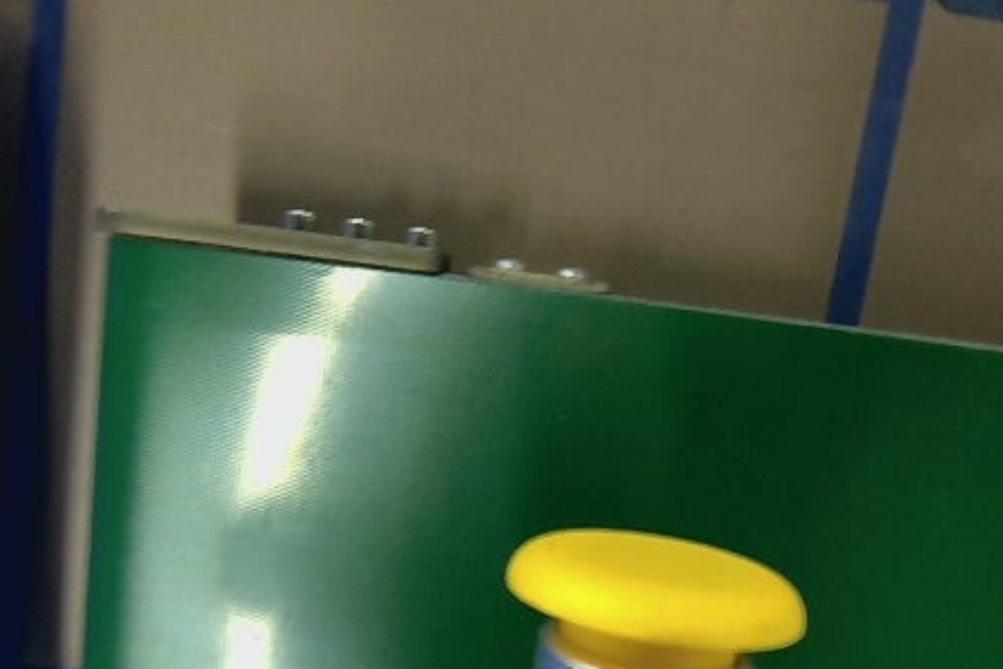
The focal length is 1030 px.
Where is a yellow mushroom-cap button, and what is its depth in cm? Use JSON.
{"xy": [651, 607], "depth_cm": 13.6}
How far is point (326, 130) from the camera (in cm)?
29.7
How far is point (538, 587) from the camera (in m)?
0.14
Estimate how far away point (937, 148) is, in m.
0.30
